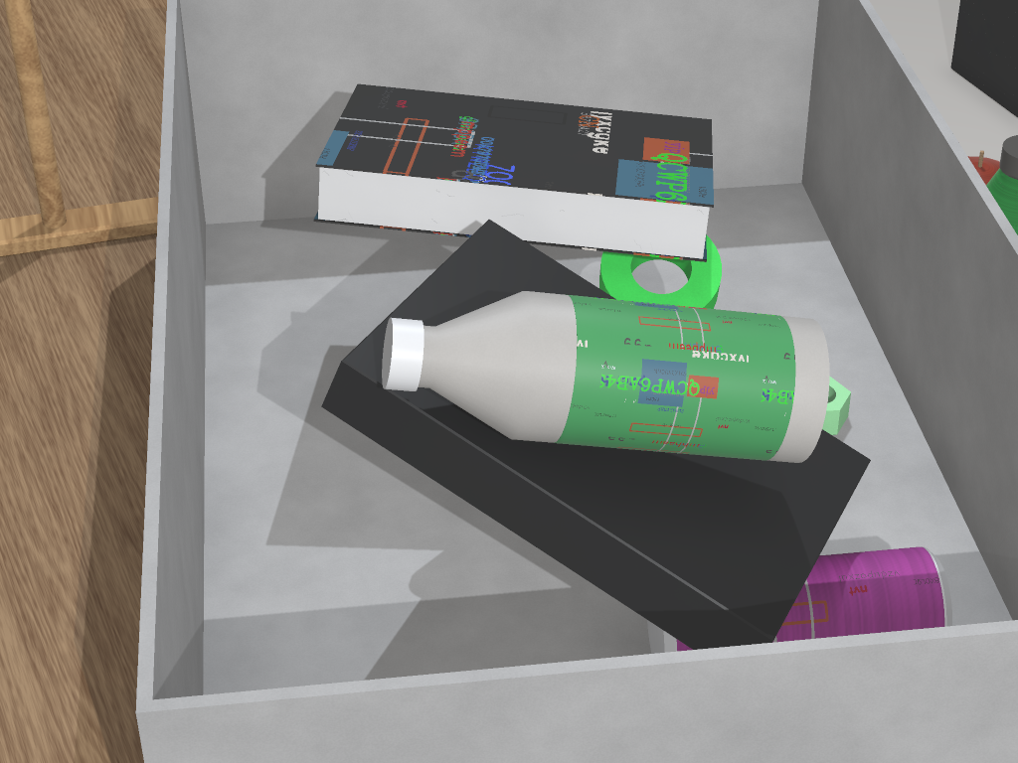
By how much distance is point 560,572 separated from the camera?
0.970 m

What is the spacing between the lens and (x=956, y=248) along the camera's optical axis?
97.9 cm

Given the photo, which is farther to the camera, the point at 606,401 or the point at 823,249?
the point at 823,249

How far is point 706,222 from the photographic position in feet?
3.189

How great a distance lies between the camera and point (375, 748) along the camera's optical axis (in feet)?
2.262

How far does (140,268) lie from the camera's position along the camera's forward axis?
1204mm

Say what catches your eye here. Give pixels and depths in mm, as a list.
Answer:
- bottle [624, 375]: 798 mm

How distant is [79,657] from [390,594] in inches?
5.99

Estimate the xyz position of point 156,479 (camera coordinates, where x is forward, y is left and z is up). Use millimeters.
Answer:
(767, 139, -39)

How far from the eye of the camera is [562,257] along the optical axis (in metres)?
1.205

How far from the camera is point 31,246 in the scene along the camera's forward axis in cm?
121.5

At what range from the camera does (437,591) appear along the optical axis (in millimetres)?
960

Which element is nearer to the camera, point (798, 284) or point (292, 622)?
point (292, 622)

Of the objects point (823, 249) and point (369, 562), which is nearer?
point (369, 562)

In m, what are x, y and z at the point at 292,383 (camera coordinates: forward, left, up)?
(1.101, 0.122, -0.001)

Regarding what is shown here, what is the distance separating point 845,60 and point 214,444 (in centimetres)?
43.5

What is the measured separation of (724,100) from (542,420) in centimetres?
49.0

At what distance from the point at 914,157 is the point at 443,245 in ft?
1.037
